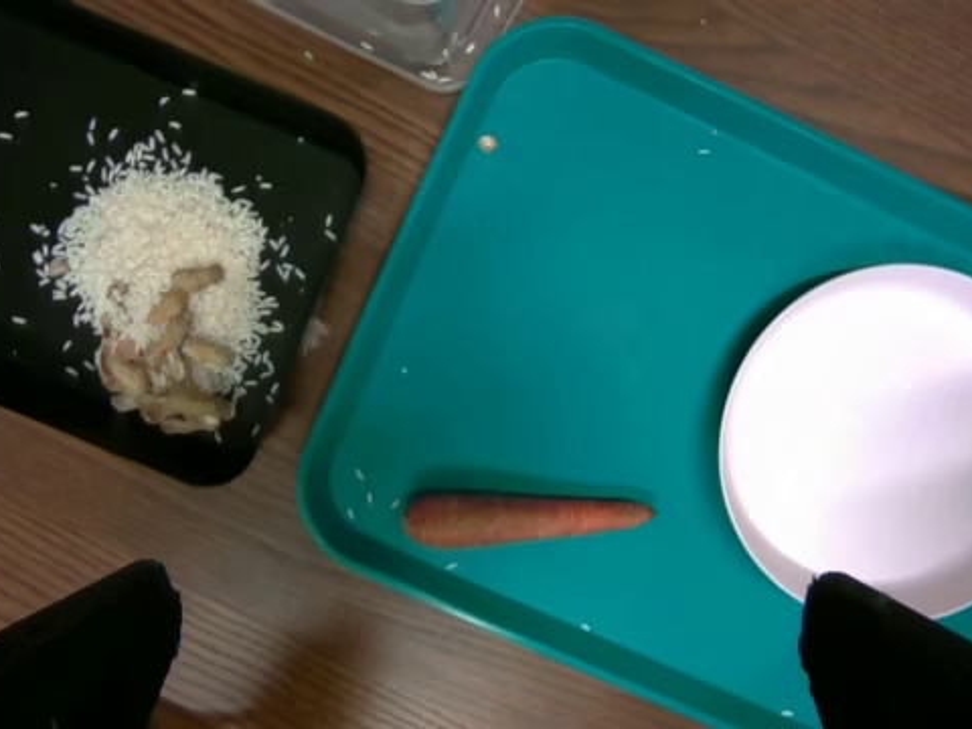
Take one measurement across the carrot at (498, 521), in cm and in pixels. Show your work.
Actual span ≈ 12.5 cm
Opposite edges: (406, 521), (646, 521)
Span in the image = 646 - 406 = 240 px
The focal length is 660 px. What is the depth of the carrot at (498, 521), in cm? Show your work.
Depth = focal length · actual span / span in the image = 660 · 12.5 / 240 = 34.4 cm
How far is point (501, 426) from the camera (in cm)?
34.9
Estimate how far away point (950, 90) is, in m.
0.346
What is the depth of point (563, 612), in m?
0.357
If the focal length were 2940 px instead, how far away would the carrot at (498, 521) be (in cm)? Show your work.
Depth = focal length · actual span / span in the image = 2940 · 12.5 / 240 = 153.1 cm
